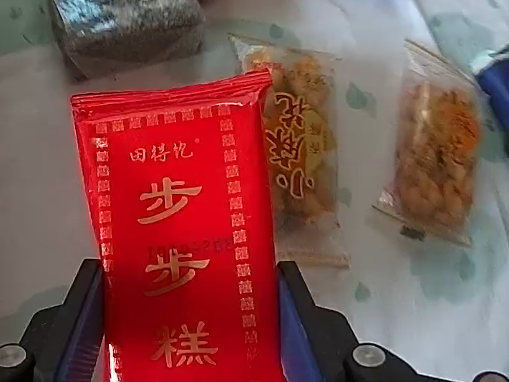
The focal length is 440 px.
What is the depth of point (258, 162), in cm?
10.4
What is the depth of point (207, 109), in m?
0.105
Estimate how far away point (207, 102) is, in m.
0.106
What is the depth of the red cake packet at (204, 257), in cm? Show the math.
Real size ≈ 4.2 cm
Edges: (101, 267), (275, 251)
Size in the image = √((275 - 101)² + (267 - 251)²) = 175 px
Distance from the camera = focal length × real size / size in the image = 440 × 4.2 / 175 = 10.6 cm
